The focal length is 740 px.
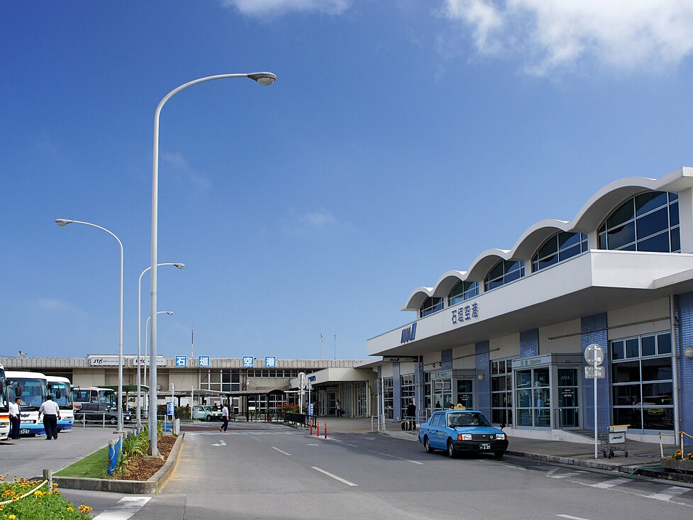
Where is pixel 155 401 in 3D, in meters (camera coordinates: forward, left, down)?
(19.15, 4.93, 3.67)

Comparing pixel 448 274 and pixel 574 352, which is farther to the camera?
pixel 448 274

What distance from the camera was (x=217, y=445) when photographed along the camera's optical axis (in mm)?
30651

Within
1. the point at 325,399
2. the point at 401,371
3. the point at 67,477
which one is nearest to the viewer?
the point at 67,477

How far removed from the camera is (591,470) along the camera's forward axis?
61.2ft

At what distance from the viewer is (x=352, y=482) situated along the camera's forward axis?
1613 centimetres

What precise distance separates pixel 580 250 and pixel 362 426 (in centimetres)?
2471

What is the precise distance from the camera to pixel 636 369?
24.8 m

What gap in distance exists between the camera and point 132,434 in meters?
20.2

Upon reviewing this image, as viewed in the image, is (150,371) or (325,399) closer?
(150,371)

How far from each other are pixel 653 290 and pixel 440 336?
15503 millimetres

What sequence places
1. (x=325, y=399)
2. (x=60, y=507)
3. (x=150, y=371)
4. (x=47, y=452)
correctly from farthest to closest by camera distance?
(x=325, y=399) → (x=47, y=452) → (x=150, y=371) → (x=60, y=507)

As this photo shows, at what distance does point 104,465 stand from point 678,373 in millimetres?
16575

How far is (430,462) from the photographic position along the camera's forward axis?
21.4 m

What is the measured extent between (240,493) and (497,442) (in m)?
10.6

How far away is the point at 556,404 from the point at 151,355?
53.4ft

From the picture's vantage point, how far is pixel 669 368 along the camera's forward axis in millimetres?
23227

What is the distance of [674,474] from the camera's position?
1621 cm

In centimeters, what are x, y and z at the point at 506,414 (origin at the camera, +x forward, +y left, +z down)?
(3486, -747, 724)

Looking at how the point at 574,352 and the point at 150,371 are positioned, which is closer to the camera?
the point at 150,371

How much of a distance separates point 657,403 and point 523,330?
9912 millimetres

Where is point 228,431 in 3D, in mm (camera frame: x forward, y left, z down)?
(44992, 7181, 10407)

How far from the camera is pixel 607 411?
2650 centimetres
